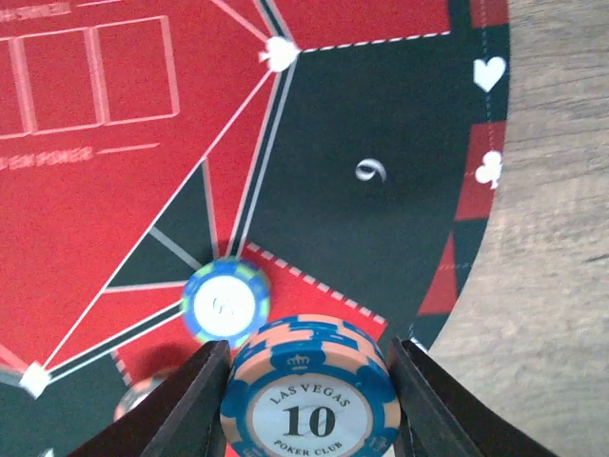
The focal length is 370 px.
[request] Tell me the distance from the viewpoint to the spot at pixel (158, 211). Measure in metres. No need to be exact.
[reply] 0.18
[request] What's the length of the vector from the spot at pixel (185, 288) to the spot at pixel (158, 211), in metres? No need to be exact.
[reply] 0.04
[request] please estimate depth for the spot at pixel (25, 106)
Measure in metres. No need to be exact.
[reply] 0.18
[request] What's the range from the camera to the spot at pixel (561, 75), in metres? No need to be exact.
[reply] 0.16
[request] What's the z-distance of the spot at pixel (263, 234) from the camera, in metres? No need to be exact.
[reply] 0.18
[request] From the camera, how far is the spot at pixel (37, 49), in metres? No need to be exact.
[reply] 0.17
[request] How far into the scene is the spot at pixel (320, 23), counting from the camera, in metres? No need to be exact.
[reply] 0.17
